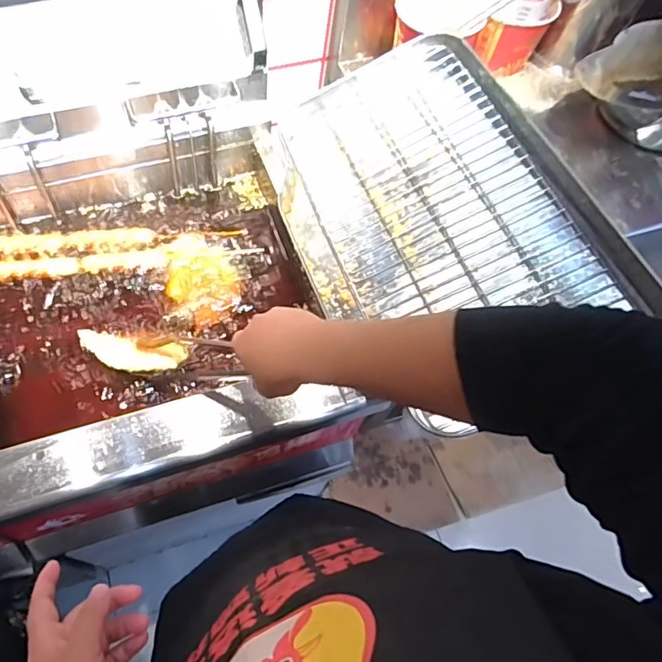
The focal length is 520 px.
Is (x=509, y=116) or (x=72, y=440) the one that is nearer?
(x=72, y=440)

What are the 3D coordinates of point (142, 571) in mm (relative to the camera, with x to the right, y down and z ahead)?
(-431, 546, 1105)

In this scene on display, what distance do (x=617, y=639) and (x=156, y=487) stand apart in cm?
60.5

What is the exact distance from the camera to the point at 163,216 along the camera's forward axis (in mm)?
779

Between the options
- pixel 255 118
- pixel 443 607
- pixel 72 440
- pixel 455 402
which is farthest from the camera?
pixel 255 118

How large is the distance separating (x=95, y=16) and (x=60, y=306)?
0.377 meters

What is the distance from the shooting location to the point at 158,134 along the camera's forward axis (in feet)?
2.385

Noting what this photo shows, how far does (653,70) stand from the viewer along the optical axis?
0.951 m

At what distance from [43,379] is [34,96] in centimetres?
36.2

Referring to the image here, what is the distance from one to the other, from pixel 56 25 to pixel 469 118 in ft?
1.777

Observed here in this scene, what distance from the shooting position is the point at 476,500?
133.7cm

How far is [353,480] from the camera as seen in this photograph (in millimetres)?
1338

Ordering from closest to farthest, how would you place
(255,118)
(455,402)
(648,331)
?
(648,331)
(455,402)
(255,118)

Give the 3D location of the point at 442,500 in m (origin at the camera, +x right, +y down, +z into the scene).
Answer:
(0.271, 0.439, 1.358)

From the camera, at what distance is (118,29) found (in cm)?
66.7

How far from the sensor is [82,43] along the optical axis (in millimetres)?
652

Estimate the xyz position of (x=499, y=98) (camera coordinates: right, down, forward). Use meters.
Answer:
(0.204, -0.289, 0.707)

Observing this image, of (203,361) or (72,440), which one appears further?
(203,361)

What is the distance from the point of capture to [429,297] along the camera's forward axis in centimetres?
65.3

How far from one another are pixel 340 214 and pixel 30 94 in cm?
43.1

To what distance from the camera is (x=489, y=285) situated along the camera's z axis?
0.639 m

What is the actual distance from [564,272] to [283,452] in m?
0.421
